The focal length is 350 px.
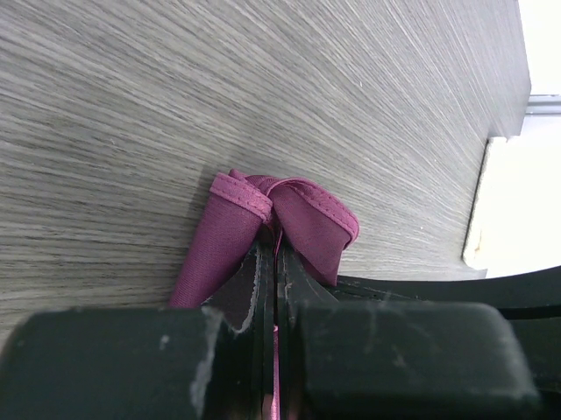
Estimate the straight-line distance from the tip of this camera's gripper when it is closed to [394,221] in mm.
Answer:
154

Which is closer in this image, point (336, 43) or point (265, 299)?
point (265, 299)

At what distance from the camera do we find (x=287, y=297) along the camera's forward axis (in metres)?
0.089

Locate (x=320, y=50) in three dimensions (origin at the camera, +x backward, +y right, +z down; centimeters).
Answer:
(-16.8, 1.9, -7.9)

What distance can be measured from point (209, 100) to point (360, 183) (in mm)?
125

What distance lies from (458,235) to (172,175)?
40.7 cm

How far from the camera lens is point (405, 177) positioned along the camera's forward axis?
0.272m

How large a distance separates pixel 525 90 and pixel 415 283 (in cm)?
65.0

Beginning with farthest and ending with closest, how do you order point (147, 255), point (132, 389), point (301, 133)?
point (301, 133)
point (147, 255)
point (132, 389)

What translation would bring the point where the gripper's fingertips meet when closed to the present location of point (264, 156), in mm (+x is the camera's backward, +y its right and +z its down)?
(-3, -4, -43)

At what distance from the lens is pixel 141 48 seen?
10.5 centimetres

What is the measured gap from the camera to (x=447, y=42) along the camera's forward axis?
28.9 centimetres

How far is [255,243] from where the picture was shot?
13.6cm

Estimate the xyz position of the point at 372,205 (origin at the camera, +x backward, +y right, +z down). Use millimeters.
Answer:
(-239, 64, -5)

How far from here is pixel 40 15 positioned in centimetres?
8.5

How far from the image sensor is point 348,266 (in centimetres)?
22.8

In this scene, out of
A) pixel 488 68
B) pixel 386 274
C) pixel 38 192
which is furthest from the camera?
pixel 488 68

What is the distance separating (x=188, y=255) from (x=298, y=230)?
0.043 meters

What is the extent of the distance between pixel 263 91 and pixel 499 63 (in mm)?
426

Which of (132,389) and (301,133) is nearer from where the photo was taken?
(132,389)

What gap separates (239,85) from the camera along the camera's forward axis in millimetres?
135

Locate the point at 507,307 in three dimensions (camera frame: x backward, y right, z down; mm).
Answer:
(-103, 68, 29)

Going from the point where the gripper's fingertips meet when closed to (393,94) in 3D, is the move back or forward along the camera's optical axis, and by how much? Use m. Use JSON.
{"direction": "forward", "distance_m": 0.083}

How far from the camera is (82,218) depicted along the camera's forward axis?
10.1cm

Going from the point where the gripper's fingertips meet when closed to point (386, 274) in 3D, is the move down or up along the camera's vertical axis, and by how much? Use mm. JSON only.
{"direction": "down", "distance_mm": 32}

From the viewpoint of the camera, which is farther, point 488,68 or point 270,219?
point 488,68

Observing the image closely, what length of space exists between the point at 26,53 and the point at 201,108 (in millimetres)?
52
